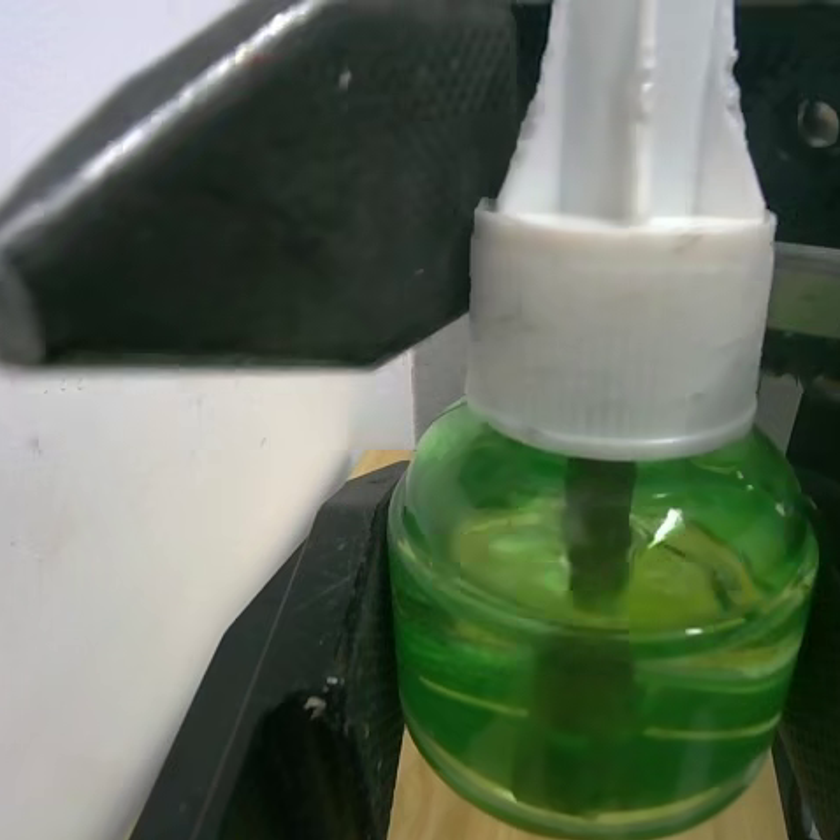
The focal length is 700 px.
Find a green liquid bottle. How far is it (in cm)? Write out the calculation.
Position in the image: (577, 633)
Edges: (395, 610), (796, 648)
Size in pixels = √((796 - 395)² + (648 - 610)²) = 403 px
Physical size ≈ 3.8 cm
Depth = focal length · physical size / size in pixels = 700 · 3.8 / 403 = 6.6 cm
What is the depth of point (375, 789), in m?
0.063
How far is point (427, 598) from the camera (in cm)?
6.4
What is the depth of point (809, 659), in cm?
7.0
